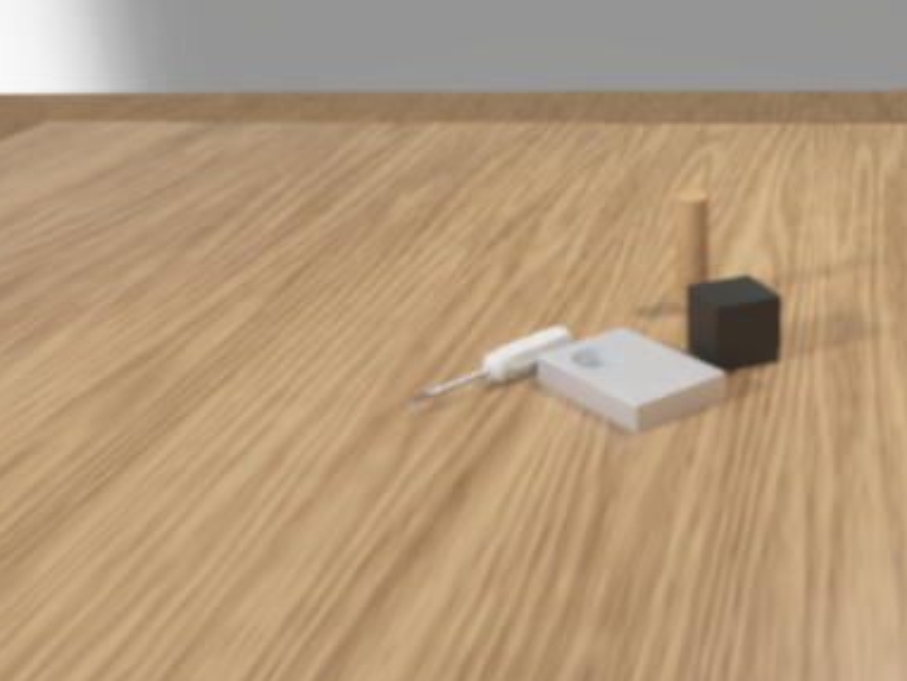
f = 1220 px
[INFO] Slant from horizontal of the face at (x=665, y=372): 0 deg
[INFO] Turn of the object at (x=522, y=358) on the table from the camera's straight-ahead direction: 54 deg
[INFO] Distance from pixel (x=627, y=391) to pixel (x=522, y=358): 2.9 inches
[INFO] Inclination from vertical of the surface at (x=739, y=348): 0 deg
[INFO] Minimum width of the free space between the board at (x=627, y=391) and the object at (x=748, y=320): 0.7 inches
